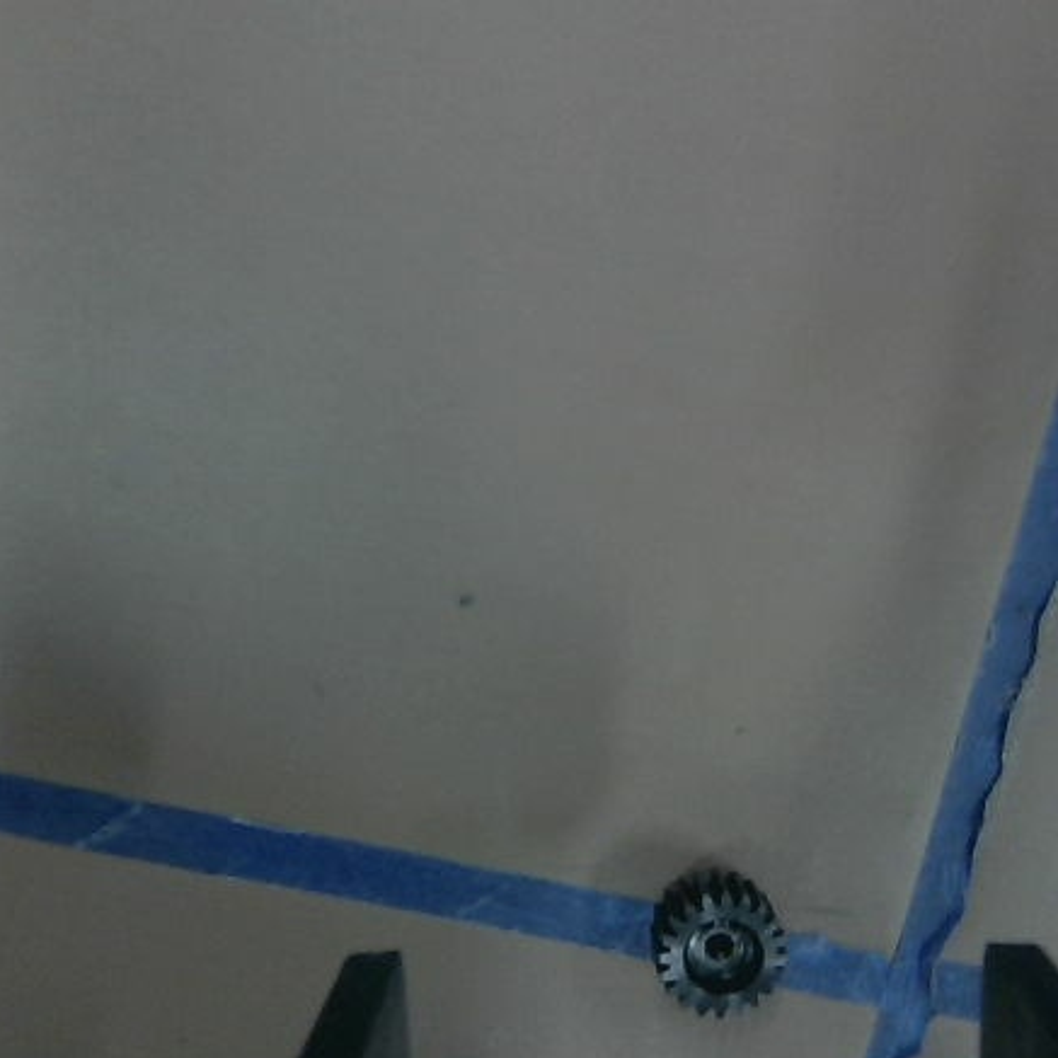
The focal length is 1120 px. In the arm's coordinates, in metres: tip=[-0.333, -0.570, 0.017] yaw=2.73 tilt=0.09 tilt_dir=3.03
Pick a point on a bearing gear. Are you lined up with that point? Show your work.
Bearing gear: at (720, 943)
Spot straight below the gripper: (661, 909)
Gap right in the image ≈ 0.010 m
Gap up in the image ≈ -0.006 m
Image right, in the arm's axes = (cos(yaw), sin(yaw)) = (cos(2.73), sin(2.73)) = (-0.916, 0.400)
Image up, in the arm's axes = (-sin(yaw), cos(yaw)) = (-0.400, -0.916)
Move = gap right * image right + gap up * image up = 0.010 * (-0.916, 0.400) + (-0.006) * (-0.400, -0.916) = (-0.007, 0.009) m
Target = tip + move = (-0.333, -0.570) + (-0.007, 0.009) = (-0.340, -0.561) m
Distance to move = sqrt((-0.007)^2 + 0.009^2) = 0.011 m
Lined up (within 0.02 m)? 0.011 < 0.02, so yes
